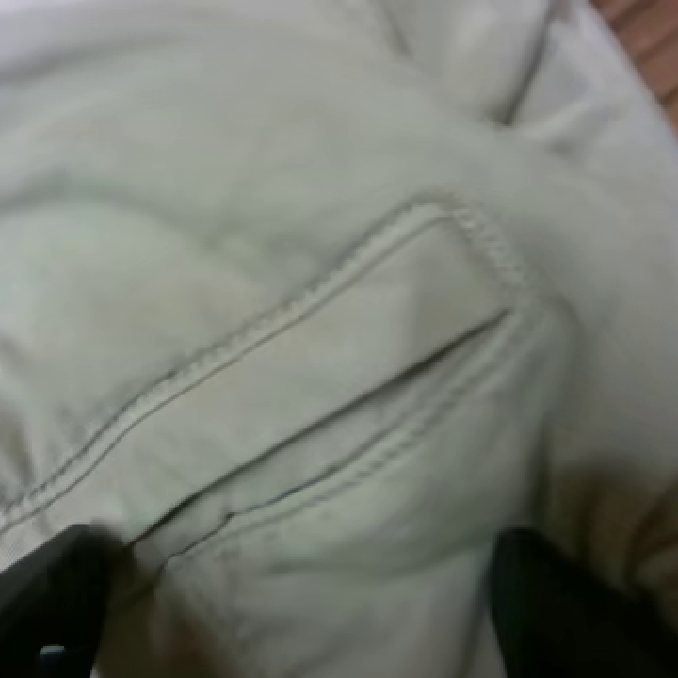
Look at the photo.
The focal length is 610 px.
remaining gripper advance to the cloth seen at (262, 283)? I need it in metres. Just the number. 0.028
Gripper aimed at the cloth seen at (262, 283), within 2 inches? yes
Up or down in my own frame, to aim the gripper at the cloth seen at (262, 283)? up
